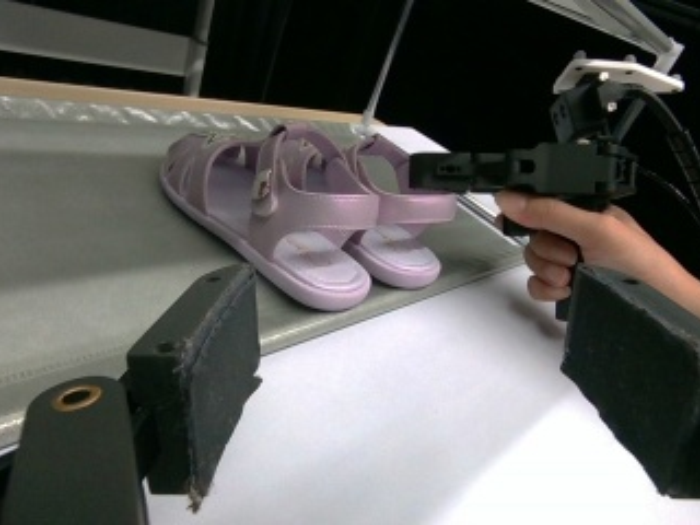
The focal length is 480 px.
Is the surface at <5, 123> further away from the camera than the surface at <462, 241>?
1. No
2. Yes

1

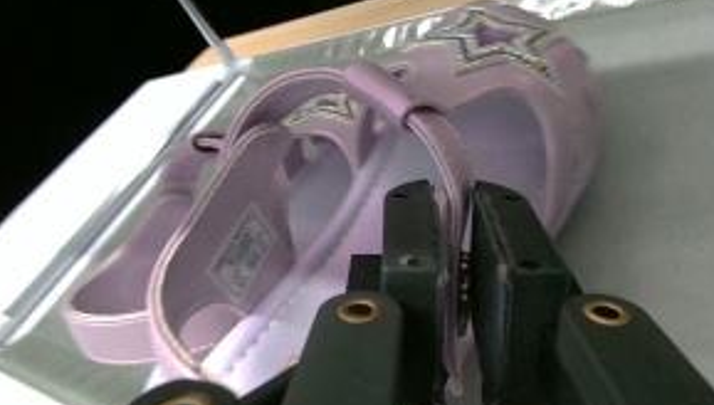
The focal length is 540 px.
Is the surface at <537, 62> further away from the camera than the surface at <616, 72>?
1. Yes
2. No

2

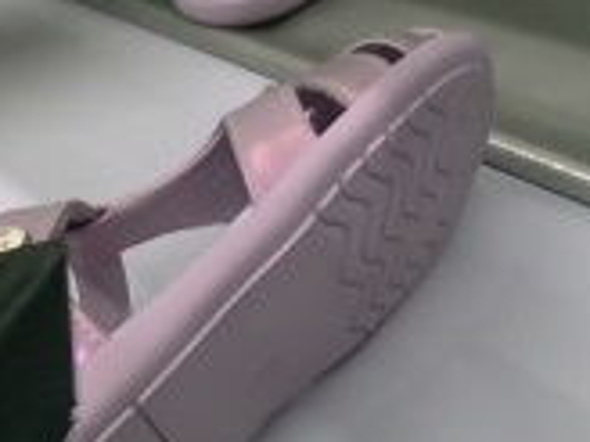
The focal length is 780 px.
Is the surface at <444, 73> further away from the camera than the surface at <214, 19>?
1. Yes
2. No

2

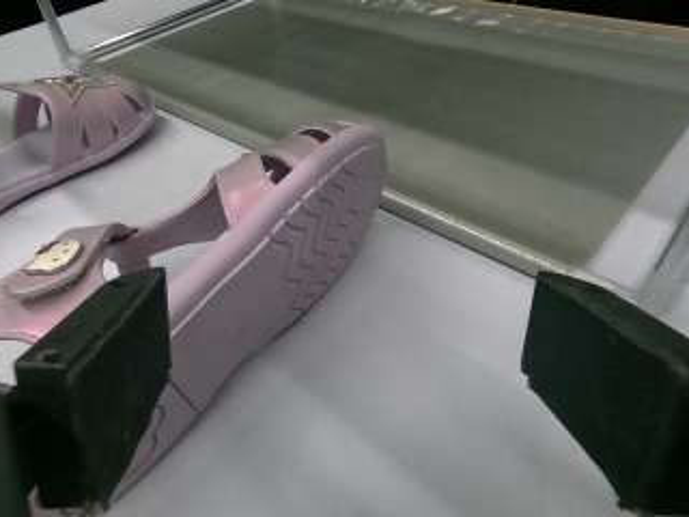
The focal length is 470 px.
Is the surface at <644, 248> further away from the camera than the surface at <608, 126>?
1. No
2. Yes

1

